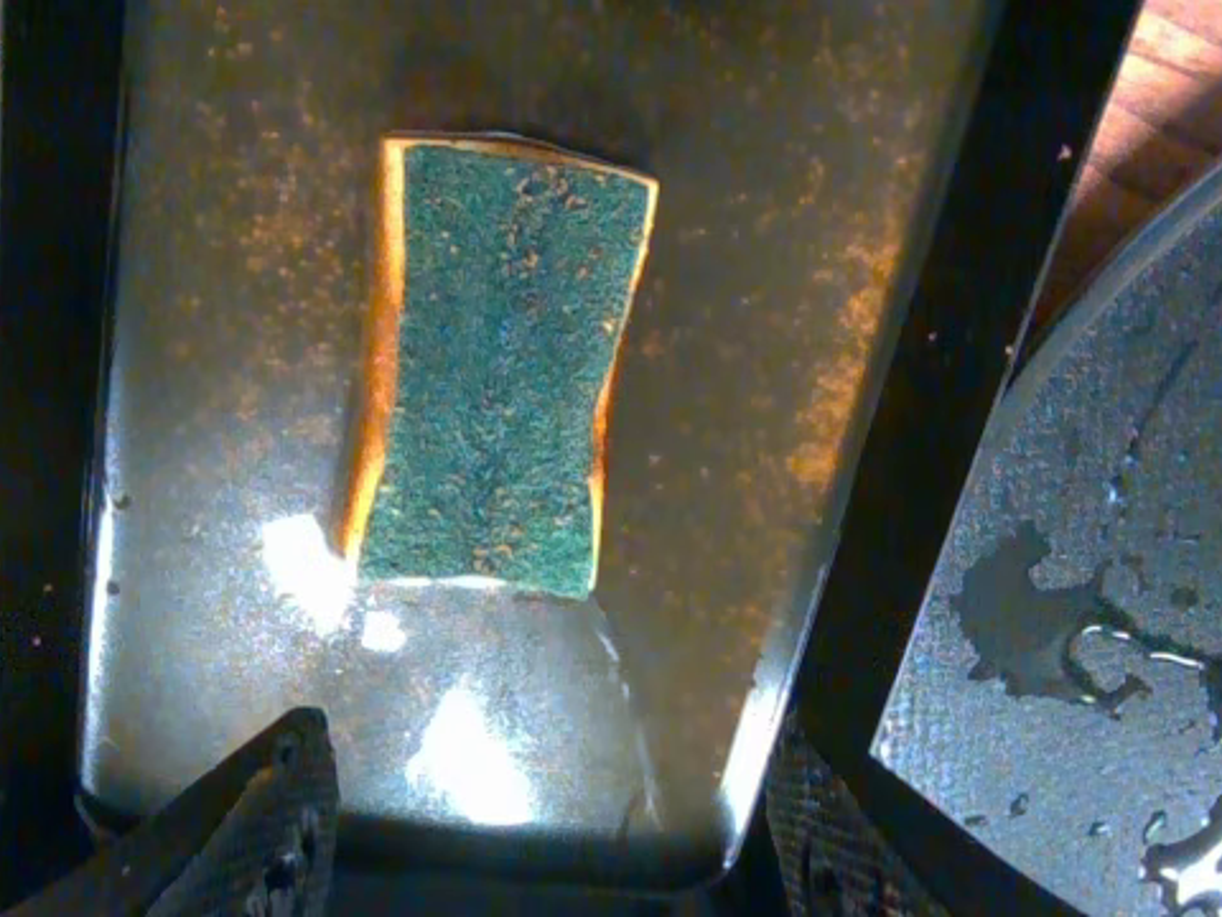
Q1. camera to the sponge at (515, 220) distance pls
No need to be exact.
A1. Around 15cm.

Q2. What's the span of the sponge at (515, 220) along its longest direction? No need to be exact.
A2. Around 9cm.

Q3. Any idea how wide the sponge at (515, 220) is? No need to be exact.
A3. Around 5cm.

